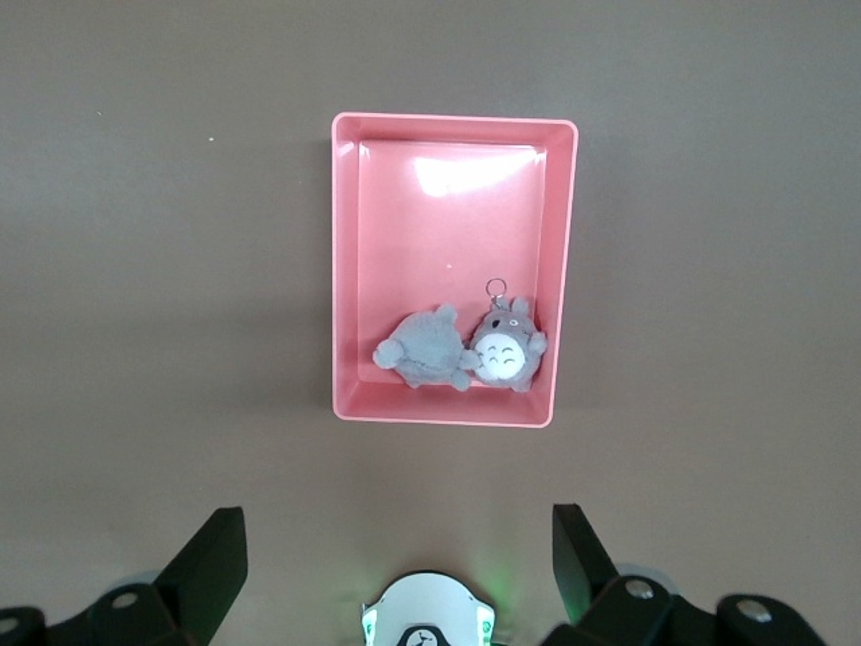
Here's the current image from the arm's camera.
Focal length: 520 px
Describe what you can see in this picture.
Two small grey plush toys lie in a shiny pink tray on a plain grey surface, with black gripper fingers and a white device at the bottom edge.
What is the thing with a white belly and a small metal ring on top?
a grey plush keychain
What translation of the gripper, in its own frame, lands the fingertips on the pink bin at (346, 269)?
0.083 m left; 0.072 m up; 0.433 m forward
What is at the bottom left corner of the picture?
It is a black gripper finger.
